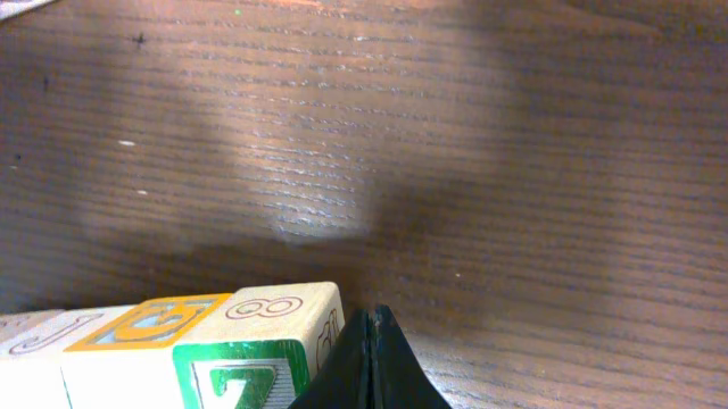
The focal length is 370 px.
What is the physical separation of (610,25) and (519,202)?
5.9 centimetres

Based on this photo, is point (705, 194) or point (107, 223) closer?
point (705, 194)

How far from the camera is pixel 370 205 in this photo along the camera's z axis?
0.377ft

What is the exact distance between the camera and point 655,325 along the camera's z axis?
0.105 meters

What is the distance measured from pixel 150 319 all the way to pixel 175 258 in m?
0.027

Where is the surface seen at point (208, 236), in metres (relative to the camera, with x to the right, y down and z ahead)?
(-0.050, 0.011, 0.121)

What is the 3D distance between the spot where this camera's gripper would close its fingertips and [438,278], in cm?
3.2

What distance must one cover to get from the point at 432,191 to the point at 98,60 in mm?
123

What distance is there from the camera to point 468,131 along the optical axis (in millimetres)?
112

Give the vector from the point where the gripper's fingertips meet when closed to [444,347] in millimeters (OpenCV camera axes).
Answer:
(25, 9, 17)

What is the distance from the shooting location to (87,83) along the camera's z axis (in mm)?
127

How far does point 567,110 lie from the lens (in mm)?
109

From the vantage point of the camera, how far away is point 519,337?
10.9 cm

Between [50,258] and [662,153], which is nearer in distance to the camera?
[662,153]

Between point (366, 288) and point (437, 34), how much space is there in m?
0.082

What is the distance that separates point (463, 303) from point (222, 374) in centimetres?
6.9

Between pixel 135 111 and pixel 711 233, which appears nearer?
pixel 711 233

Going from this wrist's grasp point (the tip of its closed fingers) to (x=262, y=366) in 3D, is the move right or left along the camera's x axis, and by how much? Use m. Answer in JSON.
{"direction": "left", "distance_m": 0.021}

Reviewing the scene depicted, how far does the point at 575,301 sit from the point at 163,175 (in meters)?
0.135

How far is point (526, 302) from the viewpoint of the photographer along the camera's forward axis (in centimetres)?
10.9

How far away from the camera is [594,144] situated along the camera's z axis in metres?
0.108

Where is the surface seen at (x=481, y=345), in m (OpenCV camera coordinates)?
(0.036, 0.043, 0.110)

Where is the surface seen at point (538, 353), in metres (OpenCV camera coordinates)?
(0.053, 0.045, 0.108)

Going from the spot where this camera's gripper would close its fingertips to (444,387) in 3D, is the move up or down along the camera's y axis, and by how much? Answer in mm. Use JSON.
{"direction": "down", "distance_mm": 21}

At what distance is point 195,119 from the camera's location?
0.122m
